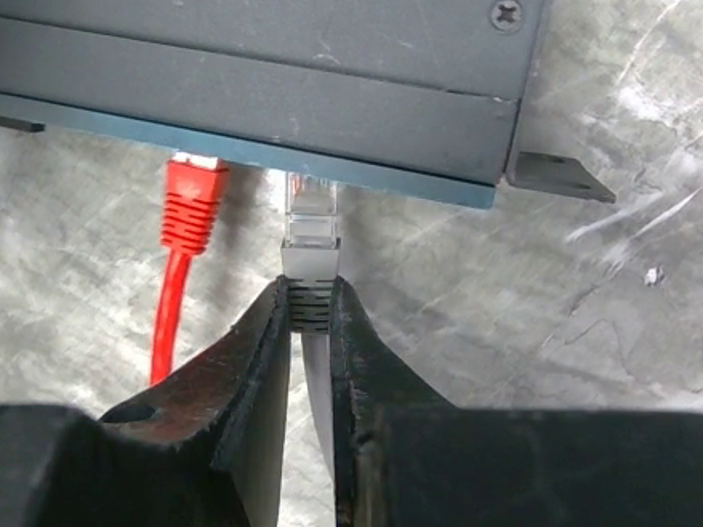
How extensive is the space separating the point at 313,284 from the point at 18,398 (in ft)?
0.424

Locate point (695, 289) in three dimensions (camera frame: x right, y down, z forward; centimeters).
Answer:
(8.5, 0.6, 15.8)

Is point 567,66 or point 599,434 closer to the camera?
point 599,434

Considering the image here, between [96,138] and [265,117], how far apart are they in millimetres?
79

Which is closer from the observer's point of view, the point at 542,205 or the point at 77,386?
the point at 542,205

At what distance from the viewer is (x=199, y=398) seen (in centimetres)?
8.1

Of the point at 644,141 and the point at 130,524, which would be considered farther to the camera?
the point at 644,141

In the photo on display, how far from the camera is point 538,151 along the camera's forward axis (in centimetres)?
15.5

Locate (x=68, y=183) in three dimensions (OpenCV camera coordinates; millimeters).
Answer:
(-83, -24, 181)

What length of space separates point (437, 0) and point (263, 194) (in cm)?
7.9

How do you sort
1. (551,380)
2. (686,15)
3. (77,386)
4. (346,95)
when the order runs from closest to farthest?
(346,95) < (686,15) < (551,380) < (77,386)

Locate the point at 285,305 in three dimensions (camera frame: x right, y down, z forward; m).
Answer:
(-0.013, 0.008, 0.127)

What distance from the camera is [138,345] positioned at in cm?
19.4

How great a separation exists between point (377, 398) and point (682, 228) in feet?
0.357

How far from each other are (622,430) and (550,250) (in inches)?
5.23

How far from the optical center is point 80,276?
0.190 metres

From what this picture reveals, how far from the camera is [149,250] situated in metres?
0.183

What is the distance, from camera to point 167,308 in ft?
0.526

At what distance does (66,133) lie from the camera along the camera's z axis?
0.176 meters

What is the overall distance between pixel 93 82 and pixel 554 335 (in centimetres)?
12.7

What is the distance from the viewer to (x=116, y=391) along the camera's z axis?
20.1 cm

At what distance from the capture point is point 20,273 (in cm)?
19.4

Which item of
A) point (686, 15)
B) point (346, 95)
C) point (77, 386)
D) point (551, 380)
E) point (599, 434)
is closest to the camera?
point (599, 434)
